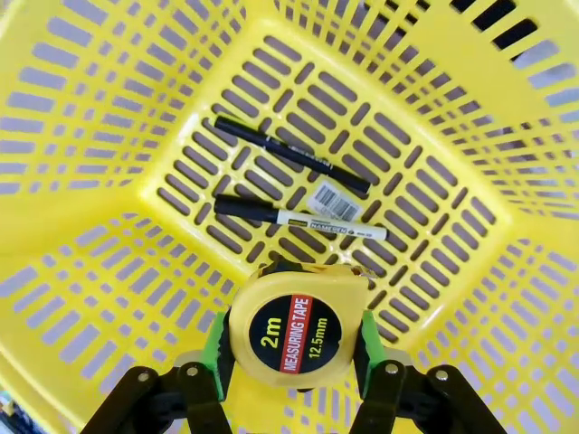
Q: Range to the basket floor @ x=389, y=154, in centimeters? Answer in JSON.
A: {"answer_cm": 24.6}
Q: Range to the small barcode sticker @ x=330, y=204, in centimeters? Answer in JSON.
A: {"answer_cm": 25.5}
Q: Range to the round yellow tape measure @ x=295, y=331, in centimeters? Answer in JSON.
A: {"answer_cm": 13.0}
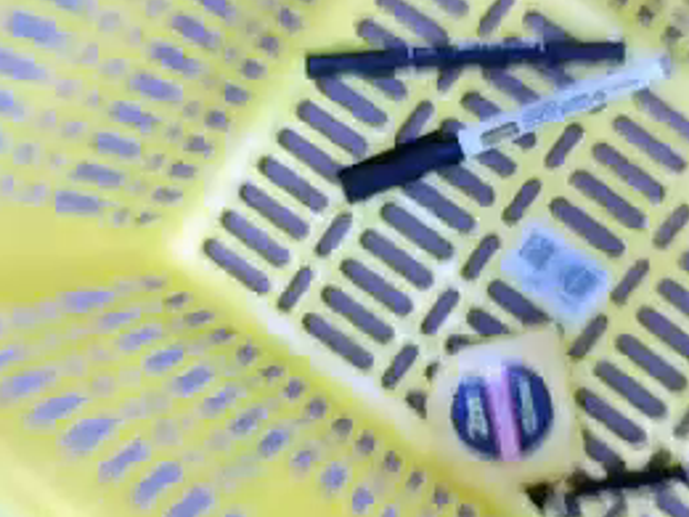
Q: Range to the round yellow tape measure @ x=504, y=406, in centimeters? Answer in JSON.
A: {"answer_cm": 36.3}
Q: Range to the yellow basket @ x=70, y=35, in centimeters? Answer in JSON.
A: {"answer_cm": 28.0}
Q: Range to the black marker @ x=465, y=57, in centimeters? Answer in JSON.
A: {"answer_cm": 37.6}
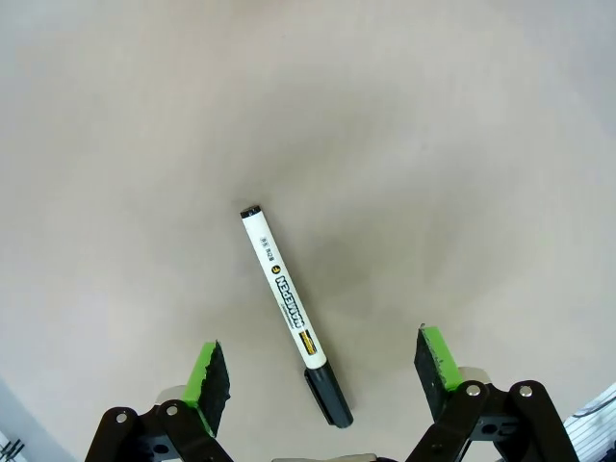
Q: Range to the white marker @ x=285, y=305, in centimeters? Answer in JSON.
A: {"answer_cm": 16.5}
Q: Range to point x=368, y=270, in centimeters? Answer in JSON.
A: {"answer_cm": 16.5}
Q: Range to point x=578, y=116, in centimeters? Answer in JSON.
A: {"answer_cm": 13.2}
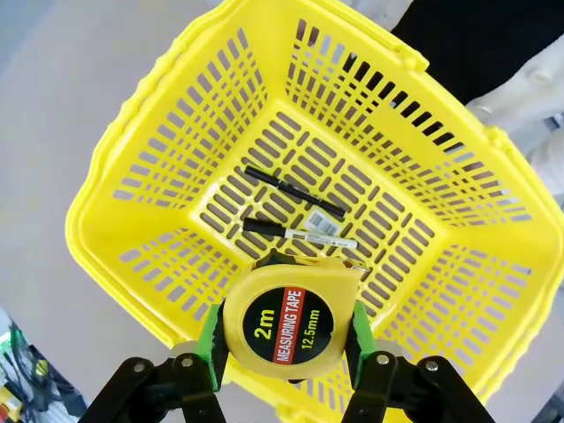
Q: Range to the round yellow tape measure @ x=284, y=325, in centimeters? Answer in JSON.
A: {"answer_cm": 13.0}
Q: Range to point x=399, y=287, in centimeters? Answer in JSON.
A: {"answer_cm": 38.1}
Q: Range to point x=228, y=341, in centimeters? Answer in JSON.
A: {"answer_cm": 13.1}
